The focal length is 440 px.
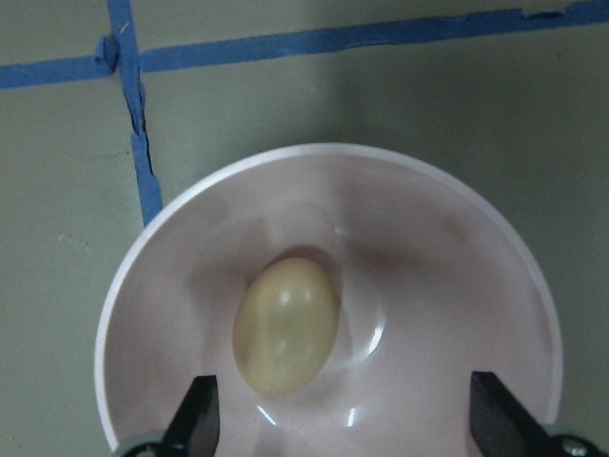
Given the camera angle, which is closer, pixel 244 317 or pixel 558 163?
pixel 244 317

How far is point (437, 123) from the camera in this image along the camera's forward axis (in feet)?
0.66

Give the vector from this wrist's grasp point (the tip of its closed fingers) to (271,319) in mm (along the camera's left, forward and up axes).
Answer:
(27, 19, 21)

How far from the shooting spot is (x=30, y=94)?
0.20 metres

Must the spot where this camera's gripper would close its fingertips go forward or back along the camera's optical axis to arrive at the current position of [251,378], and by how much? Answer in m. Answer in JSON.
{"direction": "forward", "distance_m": 0.021}

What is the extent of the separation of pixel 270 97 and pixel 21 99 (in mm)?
110

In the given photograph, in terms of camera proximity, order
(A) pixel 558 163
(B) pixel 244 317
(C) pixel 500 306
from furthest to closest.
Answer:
(A) pixel 558 163, (B) pixel 244 317, (C) pixel 500 306

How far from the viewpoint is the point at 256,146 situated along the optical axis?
7.90 inches

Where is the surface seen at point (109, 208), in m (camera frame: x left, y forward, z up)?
(0.091, 0.203, 0.010)

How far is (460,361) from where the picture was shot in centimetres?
18.0

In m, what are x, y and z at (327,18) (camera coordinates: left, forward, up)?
(-0.009, 0.193, 0.093)

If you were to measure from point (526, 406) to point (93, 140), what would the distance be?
20.4 cm

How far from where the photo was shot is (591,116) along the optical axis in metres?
0.20

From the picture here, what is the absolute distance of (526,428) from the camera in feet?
0.37

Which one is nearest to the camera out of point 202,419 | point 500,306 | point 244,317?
point 202,419

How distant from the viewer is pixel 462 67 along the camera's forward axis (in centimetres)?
19.8

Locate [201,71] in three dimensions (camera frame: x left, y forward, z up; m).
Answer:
(0.047, 0.195, 0.070)

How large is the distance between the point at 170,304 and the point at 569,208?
18.4cm

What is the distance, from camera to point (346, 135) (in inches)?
7.90

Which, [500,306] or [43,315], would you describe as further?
[43,315]

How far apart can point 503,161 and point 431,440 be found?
0.414ft

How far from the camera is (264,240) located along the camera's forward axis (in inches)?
7.57

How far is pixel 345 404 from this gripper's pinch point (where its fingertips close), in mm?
51

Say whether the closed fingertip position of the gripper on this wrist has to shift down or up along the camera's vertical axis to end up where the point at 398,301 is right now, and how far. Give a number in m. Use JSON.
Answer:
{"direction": "up", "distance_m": 0.025}

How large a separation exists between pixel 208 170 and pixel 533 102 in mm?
151

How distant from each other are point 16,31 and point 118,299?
0.14 m
